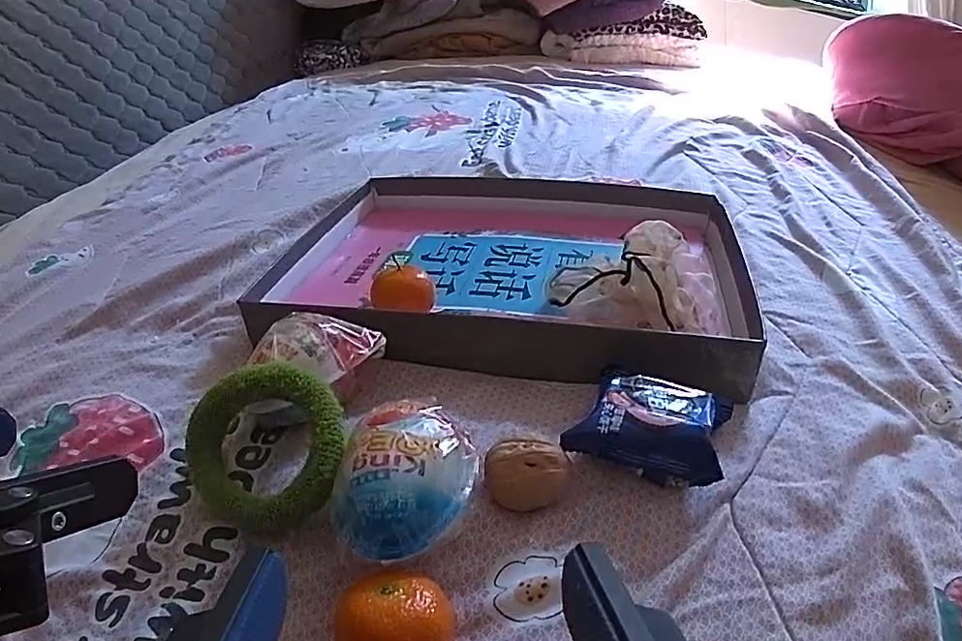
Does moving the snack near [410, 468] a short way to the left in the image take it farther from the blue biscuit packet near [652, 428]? Yes.
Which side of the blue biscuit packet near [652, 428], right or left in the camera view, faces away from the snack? Right.
